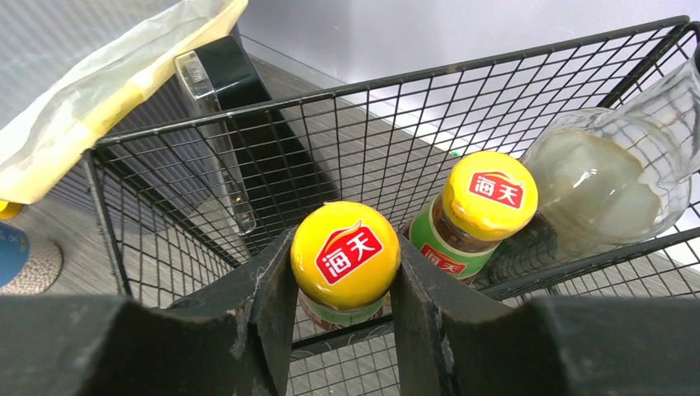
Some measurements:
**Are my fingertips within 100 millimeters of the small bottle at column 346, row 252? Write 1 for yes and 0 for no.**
1

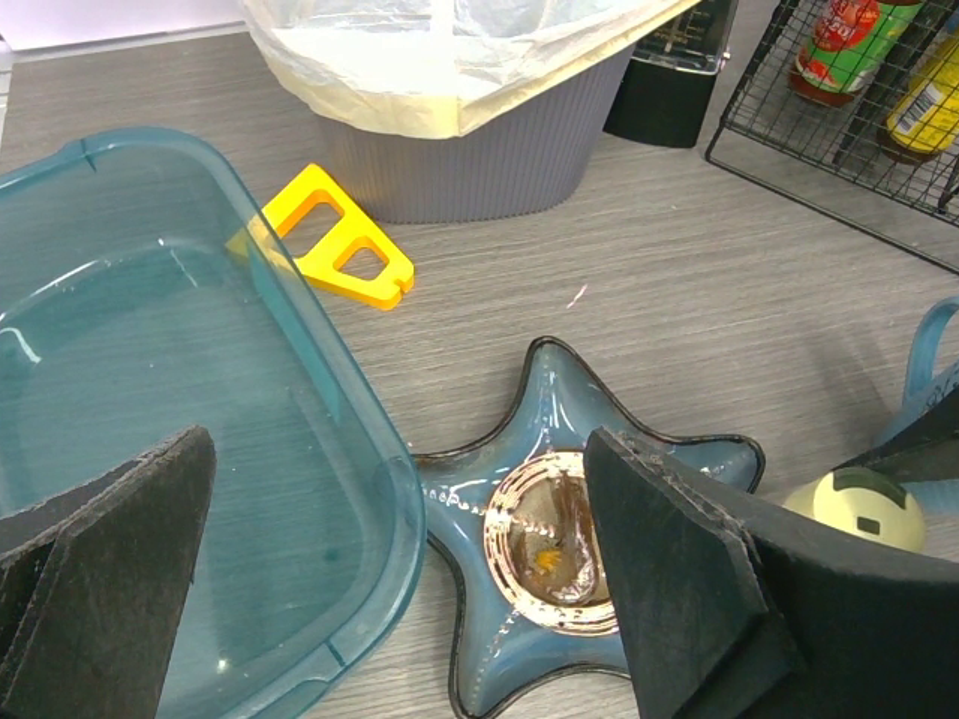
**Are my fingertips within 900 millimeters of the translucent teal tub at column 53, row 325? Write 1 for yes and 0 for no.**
1

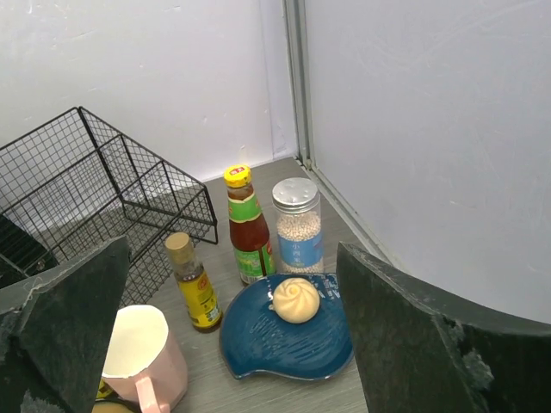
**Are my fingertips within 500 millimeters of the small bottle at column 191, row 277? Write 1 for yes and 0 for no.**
1

